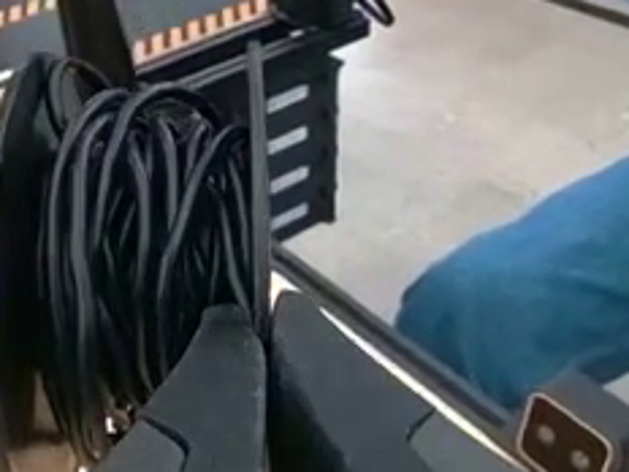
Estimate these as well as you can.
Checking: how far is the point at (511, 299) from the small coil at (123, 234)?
69.3 centimeters
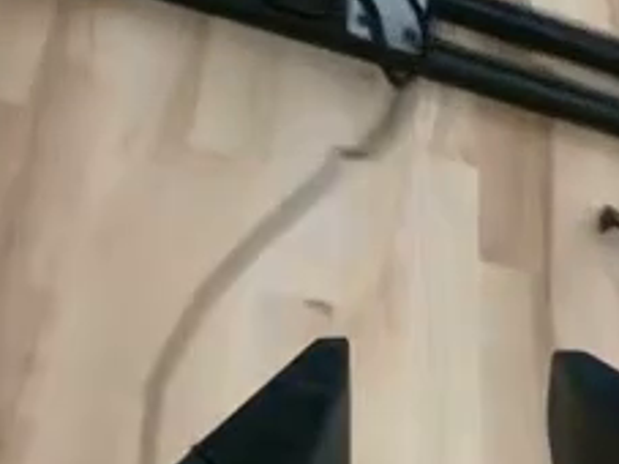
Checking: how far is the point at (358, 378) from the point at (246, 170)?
13.0 centimeters
